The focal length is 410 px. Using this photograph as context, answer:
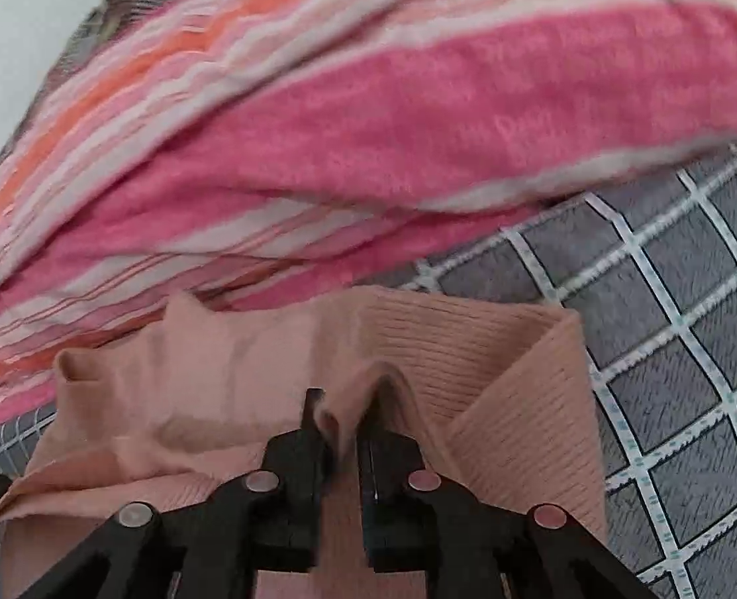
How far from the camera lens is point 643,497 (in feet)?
0.342

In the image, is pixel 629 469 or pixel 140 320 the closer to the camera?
pixel 629 469

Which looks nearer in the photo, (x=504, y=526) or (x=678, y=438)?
(x=504, y=526)

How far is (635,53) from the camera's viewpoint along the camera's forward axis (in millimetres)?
128

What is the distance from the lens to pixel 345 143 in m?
0.171

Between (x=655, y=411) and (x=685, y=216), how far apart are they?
0.082m

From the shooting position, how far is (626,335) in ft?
0.434

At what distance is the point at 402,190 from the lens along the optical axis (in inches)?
7.07

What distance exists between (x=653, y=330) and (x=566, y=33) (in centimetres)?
12.7

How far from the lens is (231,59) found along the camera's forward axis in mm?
165

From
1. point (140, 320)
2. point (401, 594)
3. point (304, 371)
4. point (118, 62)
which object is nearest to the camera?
point (401, 594)

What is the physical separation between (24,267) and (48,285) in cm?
3.4

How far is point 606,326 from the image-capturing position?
0.137m

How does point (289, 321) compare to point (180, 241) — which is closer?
point (289, 321)

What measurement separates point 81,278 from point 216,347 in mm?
139

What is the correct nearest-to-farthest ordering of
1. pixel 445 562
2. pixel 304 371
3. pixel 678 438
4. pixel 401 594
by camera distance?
pixel 445 562, pixel 401 594, pixel 678 438, pixel 304 371

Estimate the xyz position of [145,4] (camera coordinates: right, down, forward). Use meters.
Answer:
(-0.176, -0.242, 0.230)

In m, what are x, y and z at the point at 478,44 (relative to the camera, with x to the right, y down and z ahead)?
(0.049, -0.108, 0.145)

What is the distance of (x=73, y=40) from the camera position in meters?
0.274

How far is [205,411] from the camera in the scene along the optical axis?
7.33 inches

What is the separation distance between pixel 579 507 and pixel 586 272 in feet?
0.299

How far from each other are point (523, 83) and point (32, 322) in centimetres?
39.9

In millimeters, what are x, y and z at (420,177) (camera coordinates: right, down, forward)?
(23, -54, 176)
